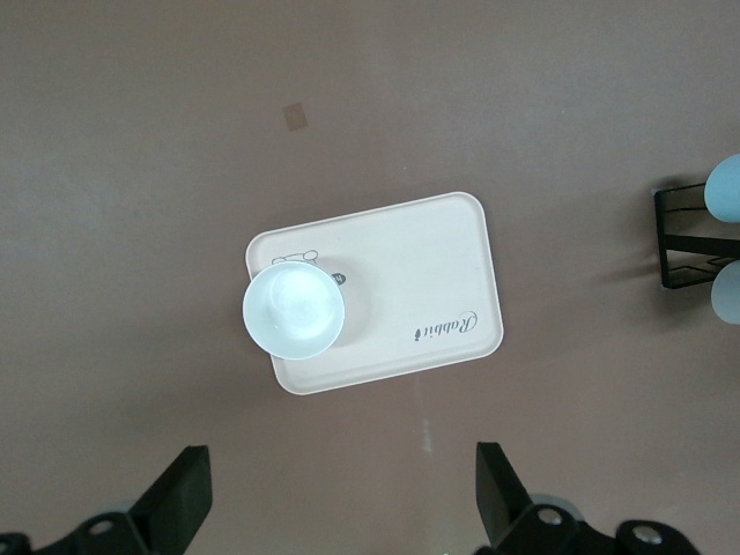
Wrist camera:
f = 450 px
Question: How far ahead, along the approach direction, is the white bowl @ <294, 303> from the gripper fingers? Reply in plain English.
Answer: About 0.405 meters, forward only.

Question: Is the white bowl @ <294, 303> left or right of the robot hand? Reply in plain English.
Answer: For the white bowl @ <294, 303>, it's left.

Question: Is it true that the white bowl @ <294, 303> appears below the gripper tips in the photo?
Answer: No.

